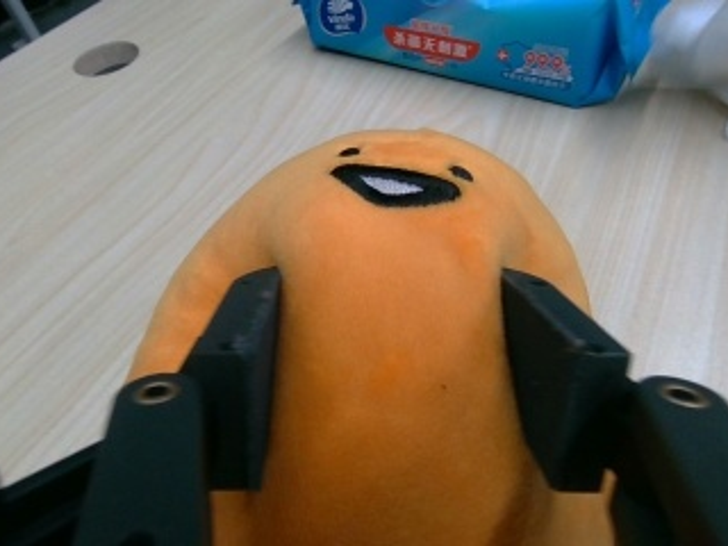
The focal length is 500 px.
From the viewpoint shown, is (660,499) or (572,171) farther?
(572,171)

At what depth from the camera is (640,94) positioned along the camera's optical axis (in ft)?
0.963

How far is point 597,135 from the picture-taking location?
0.899 ft

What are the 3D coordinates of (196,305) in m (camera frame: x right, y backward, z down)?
(-0.041, -0.119, 0.008)

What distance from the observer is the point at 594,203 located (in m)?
0.244

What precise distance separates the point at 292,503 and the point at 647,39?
0.305m

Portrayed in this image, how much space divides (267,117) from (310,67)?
59mm

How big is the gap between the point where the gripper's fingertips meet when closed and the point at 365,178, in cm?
3.3

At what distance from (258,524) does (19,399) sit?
0.165 metres

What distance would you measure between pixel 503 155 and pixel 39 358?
0.246 meters

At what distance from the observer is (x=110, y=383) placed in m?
0.199

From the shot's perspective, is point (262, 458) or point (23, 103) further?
point (23, 103)

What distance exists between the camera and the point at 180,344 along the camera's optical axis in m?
0.115

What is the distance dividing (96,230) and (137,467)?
0.236m

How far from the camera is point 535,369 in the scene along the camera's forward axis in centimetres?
8.4

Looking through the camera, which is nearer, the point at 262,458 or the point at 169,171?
the point at 262,458

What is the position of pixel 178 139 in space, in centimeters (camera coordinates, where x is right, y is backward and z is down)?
(-11.3, -29.6, -8.1)

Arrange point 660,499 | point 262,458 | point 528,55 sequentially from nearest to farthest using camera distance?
point 660,499 → point 262,458 → point 528,55

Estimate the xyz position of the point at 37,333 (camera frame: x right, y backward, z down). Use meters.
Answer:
(-0.148, -0.216, 0.027)

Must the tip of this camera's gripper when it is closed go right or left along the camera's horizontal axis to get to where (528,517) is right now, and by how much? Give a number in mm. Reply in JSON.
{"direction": "right", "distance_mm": 25}

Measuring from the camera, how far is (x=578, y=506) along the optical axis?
91 millimetres

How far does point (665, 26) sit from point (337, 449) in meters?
0.292

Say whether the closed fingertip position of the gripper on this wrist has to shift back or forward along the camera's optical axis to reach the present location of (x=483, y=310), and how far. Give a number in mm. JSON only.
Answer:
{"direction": "back", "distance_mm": 18}

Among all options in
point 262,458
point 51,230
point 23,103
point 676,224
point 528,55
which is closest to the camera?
point 262,458

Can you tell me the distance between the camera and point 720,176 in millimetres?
249

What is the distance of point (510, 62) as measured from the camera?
0.284 m

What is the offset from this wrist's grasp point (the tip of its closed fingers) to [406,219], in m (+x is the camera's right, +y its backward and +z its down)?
(0.004, 0.010, -0.019)
